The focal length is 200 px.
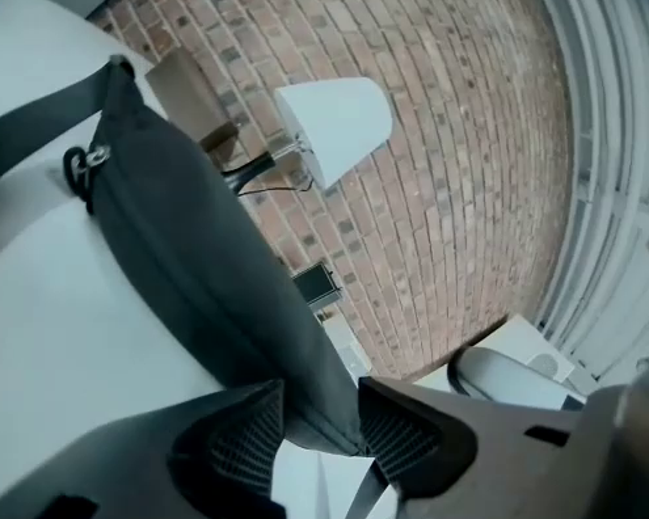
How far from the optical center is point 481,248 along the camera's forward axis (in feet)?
2.555

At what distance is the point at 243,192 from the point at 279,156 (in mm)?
174

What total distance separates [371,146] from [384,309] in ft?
2.094

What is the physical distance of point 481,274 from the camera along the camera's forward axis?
0.859 meters

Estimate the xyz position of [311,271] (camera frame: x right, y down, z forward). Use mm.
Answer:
(-33, 31, 496)

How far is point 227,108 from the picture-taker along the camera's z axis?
0.402 meters

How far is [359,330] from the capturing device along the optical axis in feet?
2.716

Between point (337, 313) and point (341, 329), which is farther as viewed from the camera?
point (337, 313)

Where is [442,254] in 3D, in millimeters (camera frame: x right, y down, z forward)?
(476, -27, 742)

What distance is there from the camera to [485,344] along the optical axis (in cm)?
104.6

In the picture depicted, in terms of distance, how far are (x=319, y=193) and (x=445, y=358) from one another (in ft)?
4.533

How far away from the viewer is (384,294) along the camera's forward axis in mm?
765

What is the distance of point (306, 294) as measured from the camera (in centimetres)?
47.6

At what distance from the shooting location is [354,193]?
56.8 cm

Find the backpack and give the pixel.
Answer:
(186,239)

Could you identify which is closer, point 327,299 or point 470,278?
point 327,299

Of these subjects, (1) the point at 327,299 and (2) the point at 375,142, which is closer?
(2) the point at 375,142

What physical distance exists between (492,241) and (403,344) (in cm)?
67.6
